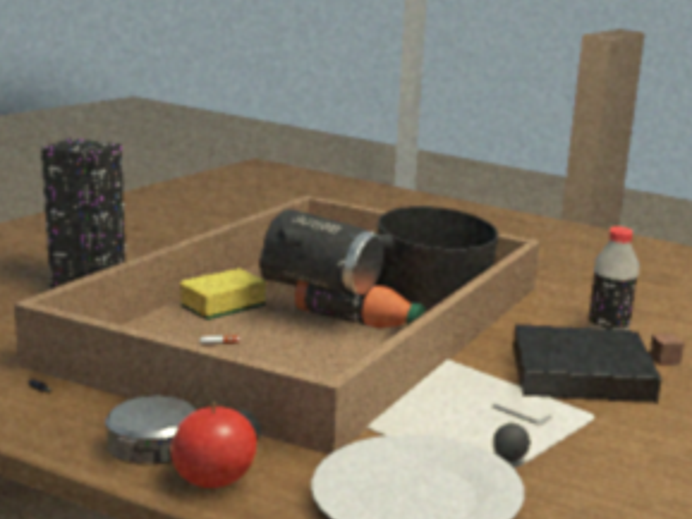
Question: Of the plate near (417, 489) and the pot near (427, 266), which lies nearer to the camera?
Answer: the plate

Question: Which is the far one, the box near (82, 209) or the point at (120, 381)?
Answer: the box near (82, 209)

Question: Estimate how far from the lens the bottle near (614, 283) is.
Answer: approximately 1.32 meters

Question: Of the point at (106, 185) and the point at (235, 407), which lies nearer to the camera?
Answer: the point at (235, 407)

Question: What is the distance between the pot near (427, 266) and the point at (120, 381), measured point to point?
Answer: approximately 0.43 meters

Question: Need depth of the point at (686, 362) from the camera.
Answer: approximately 1.27 meters

Question: Distance from the box near (82, 209) to the point at (235, 407)?
Answer: approximately 0.44 meters

Question: Estimate the camera's range to the point at (116, 226).
Answer: approximately 1.43 meters

